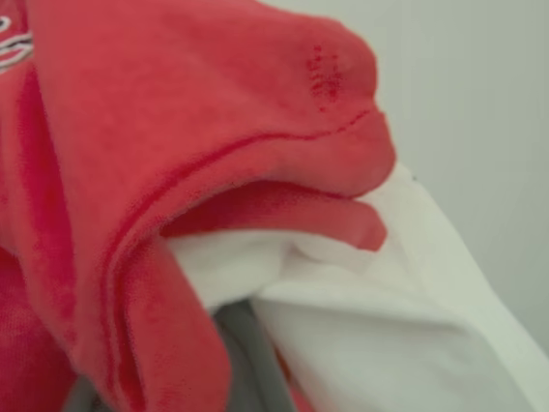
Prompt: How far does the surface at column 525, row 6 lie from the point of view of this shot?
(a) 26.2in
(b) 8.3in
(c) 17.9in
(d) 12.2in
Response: c

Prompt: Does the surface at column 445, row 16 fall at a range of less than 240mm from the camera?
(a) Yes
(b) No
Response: b

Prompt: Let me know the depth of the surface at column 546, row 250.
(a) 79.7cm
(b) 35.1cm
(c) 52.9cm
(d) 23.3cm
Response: c

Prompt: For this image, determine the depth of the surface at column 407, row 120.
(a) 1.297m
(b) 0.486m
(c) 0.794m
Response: b

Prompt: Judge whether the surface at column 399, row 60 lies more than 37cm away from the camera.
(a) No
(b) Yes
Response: b

